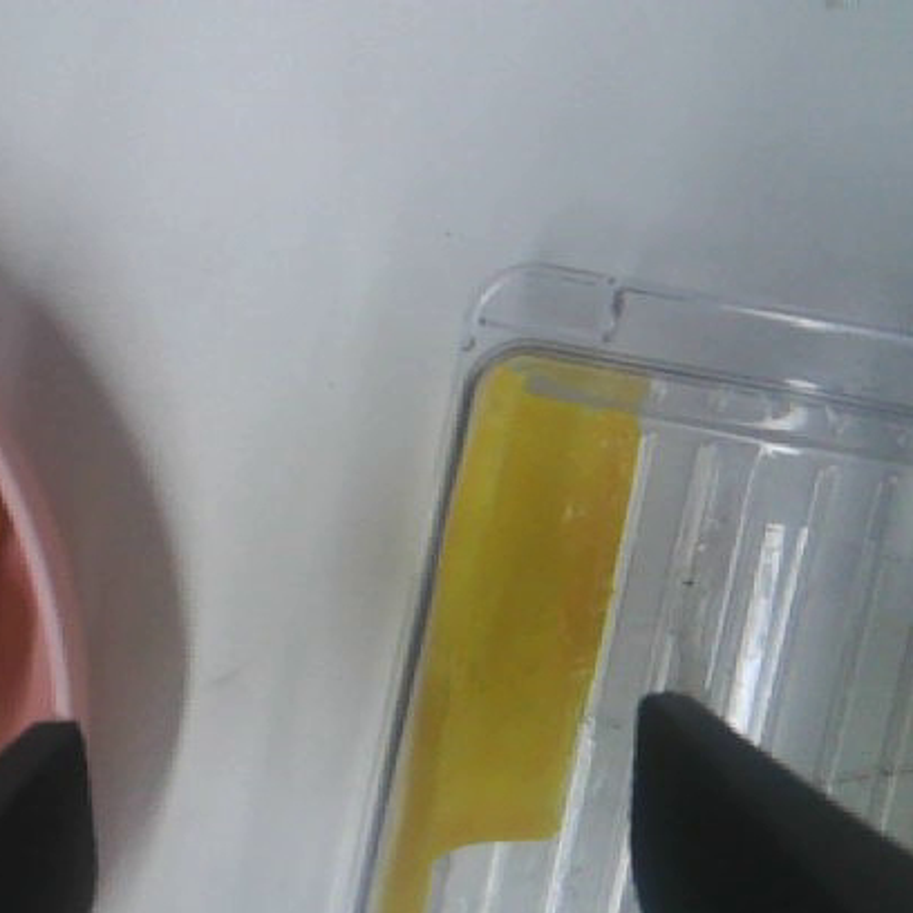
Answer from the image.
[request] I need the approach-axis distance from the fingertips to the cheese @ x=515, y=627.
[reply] 7.8 cm.
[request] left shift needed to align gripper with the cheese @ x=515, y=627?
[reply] No.
